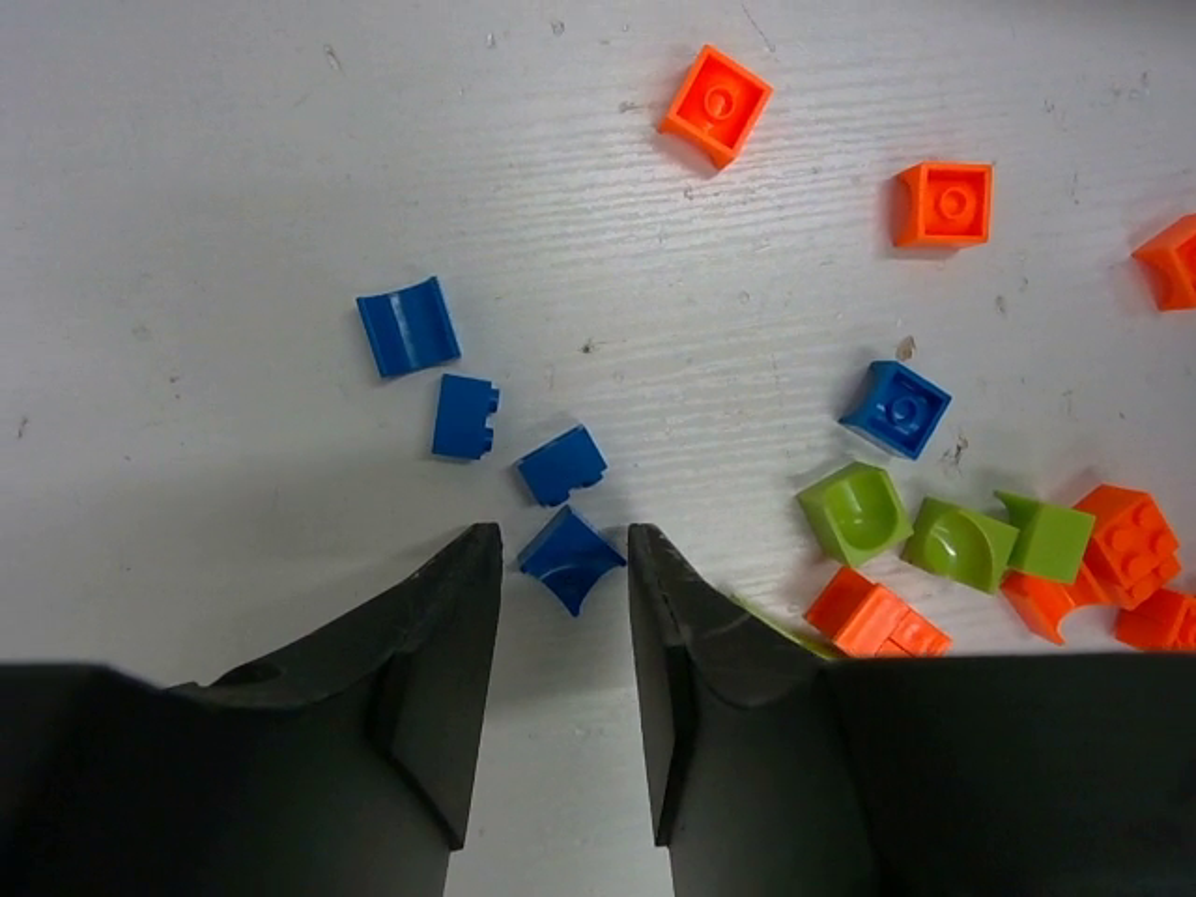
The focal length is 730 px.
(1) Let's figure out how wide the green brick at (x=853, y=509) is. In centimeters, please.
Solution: The green brick at (x=853, y=509): about 1.9 centimeters.
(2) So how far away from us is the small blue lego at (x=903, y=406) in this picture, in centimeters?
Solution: Somewhere near 15.5 centimeters.
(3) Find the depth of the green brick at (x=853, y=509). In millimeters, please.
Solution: Looks like 153 millimeters.
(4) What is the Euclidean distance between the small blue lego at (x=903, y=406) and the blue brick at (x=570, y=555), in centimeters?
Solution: Around 7.7 centimeters.
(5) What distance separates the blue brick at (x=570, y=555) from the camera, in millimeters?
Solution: Somewhere near 151 millimeters.
